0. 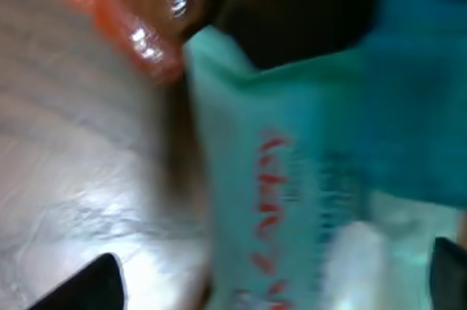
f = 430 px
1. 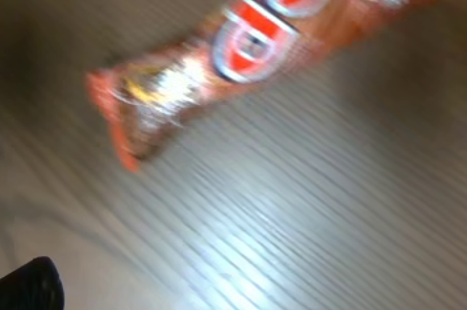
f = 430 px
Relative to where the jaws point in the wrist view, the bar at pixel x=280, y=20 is 41 mm up.
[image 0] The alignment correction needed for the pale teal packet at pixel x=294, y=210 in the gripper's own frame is 7 mm to the right and 12 mm up.
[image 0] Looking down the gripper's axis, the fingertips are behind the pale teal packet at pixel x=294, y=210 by 11 mm.
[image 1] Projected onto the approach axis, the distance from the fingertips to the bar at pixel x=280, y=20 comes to 97 mm.
